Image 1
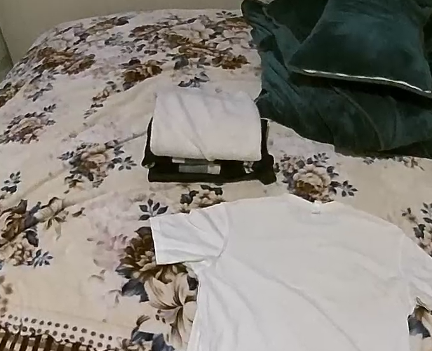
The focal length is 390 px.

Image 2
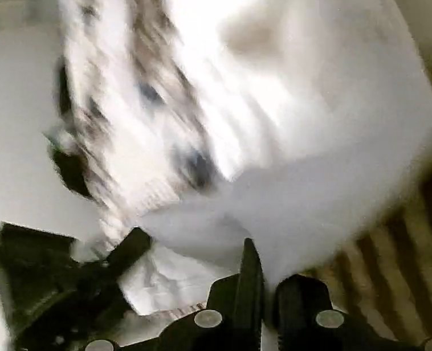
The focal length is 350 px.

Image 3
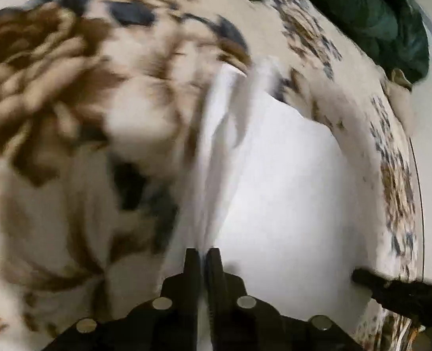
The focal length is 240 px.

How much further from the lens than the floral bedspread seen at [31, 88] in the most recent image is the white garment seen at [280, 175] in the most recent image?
2.8 inches.

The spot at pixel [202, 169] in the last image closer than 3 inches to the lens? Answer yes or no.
No.

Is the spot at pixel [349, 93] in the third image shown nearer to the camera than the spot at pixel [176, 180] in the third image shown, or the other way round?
The spot at pixel [176, 180] in the third image shown.

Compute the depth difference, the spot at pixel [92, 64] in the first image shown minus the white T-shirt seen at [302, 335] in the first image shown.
27.8 inches.

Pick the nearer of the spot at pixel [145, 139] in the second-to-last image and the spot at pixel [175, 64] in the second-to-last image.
The spot at pixel [175, 64] in the second-to-last image.

